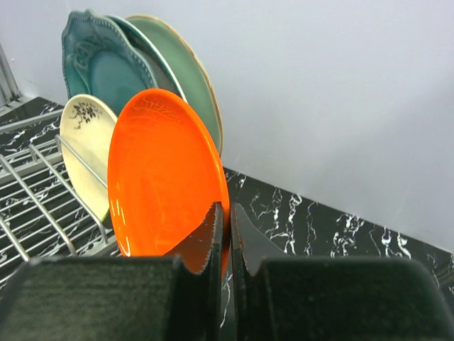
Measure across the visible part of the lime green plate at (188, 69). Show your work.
Physical size ≈ 12.6 cm
Edges: (145, 15), (221, 125)
Size in the image = √((221 - 145)² + (125 - 15)²) = 134 px
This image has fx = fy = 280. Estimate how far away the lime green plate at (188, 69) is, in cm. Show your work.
Depth = focal length · physical size / size in the image = 280 · 12.6 / 134 = 26.3 cm
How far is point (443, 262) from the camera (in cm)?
60.6
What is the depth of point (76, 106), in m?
0.30
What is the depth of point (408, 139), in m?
0.50
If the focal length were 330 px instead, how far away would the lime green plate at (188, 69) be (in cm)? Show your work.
Depth = focal length · physical size / size in the image = 330 · 12.6 / 134 = 31.0 cm
